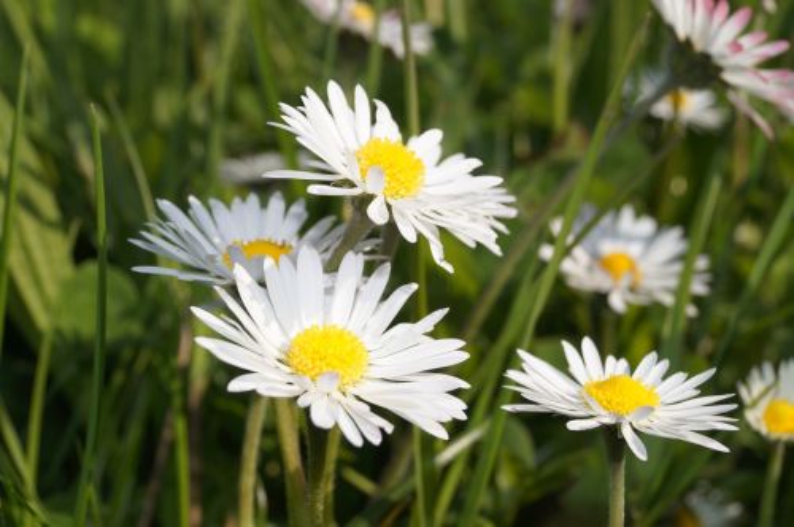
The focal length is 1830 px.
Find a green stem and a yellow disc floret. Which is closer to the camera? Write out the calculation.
Green stem: at (37, 407), depth ≈ 18.8 cm
Yellow disc floret: at (327, 354), depth ≈ 15.5 cm
Comparison: 15.5 < 18.8
Answer: yellow disc floret
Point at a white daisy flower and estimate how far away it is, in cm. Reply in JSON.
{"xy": [335, 346], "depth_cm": 15.7}
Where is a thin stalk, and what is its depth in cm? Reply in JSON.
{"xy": [689, 270], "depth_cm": 20.4}
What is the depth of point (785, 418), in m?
0.186
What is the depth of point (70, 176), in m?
0.247
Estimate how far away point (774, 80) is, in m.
0.207
